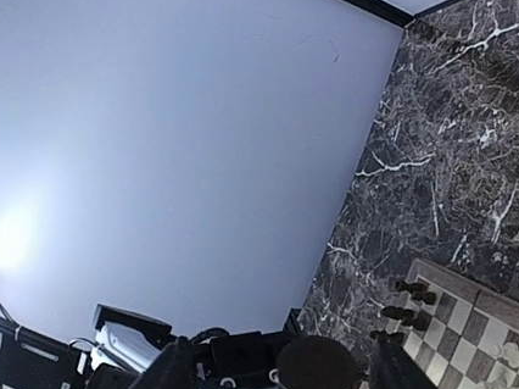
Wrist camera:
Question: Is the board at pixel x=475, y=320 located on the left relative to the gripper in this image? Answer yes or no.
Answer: no

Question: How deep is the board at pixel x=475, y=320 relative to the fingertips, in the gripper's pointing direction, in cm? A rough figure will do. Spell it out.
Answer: nineteen centimetres

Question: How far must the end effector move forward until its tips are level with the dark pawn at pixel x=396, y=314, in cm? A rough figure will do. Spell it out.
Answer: twenty-seven centimetres

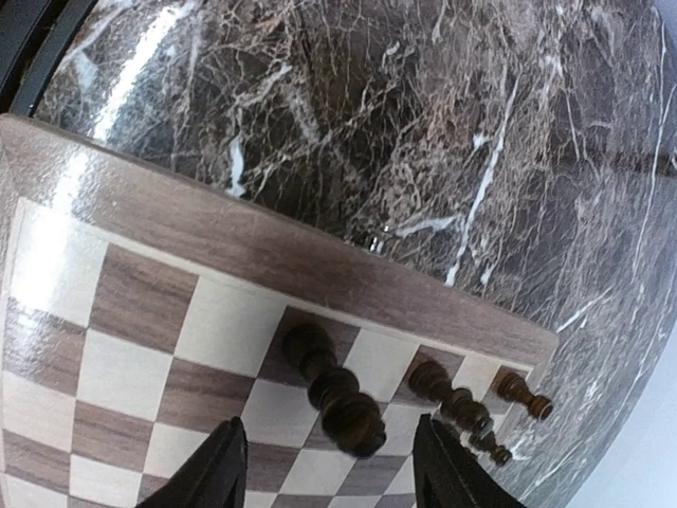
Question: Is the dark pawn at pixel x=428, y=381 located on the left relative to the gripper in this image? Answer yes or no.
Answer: no

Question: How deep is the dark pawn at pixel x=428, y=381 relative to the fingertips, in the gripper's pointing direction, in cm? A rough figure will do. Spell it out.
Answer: four centimetres

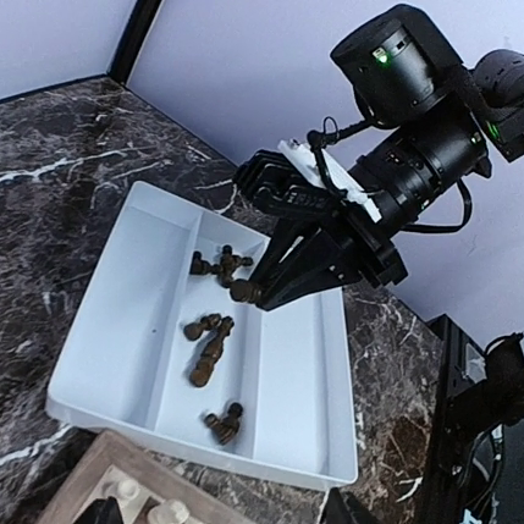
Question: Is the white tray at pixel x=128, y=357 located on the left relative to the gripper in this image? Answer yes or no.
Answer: yes

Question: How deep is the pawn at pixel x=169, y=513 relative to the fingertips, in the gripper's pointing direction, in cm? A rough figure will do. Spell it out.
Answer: ten centimetres

